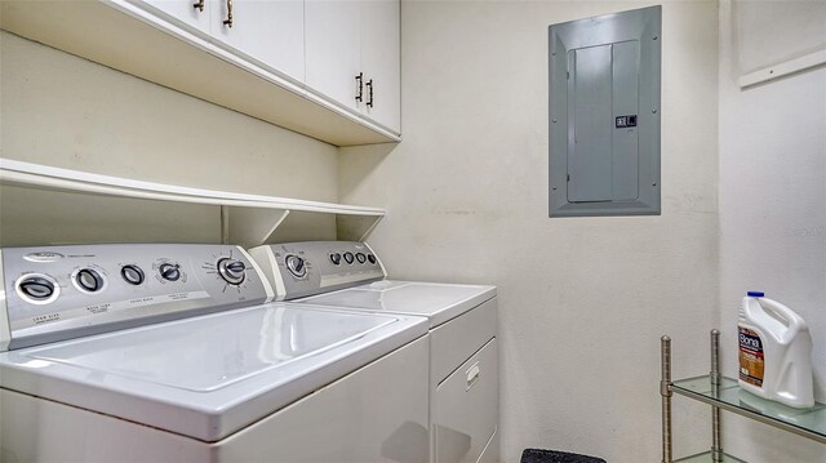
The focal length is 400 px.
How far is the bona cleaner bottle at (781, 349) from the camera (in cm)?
118.2
